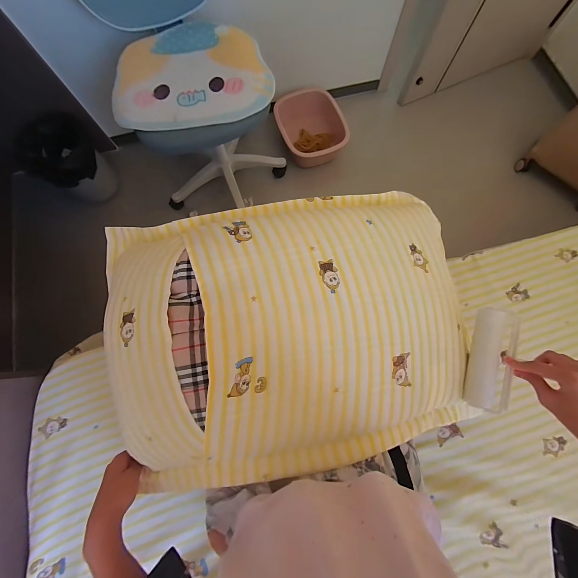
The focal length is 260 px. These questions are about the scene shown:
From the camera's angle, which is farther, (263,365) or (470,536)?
(470,536)

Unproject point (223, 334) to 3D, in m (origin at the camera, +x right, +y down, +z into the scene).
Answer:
(-0.093, 0.064, 0.368)

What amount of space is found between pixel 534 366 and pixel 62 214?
1.458 meters

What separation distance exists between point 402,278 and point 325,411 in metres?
0.242

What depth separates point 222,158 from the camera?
41.26 inches

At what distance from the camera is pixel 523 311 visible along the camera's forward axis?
0.551 m

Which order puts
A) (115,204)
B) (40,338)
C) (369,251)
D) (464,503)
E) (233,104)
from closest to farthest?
(369,251), (464,503), (233,104), (40,338), (115,204)

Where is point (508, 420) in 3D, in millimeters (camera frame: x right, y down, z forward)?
(417, 250, 493)

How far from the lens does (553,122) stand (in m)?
1.124

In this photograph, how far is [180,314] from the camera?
0.390 metres

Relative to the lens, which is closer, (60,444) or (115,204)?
(60,444)

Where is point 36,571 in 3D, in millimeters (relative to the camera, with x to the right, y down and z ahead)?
(-426, 478, 437)

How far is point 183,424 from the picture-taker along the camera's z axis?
1.178 ft

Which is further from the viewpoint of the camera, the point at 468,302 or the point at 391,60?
the point at 391,60

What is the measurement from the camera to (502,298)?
1.821 ft

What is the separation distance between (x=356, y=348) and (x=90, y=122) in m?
1.384

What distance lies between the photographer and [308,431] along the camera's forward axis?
0.360 meters

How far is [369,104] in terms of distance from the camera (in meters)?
1.339

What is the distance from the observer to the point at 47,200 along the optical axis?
3.257ft

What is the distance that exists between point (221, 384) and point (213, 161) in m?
0.998

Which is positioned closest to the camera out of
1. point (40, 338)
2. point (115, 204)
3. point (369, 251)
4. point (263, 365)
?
point (263, 365)

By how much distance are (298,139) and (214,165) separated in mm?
432

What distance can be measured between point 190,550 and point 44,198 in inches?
48.46
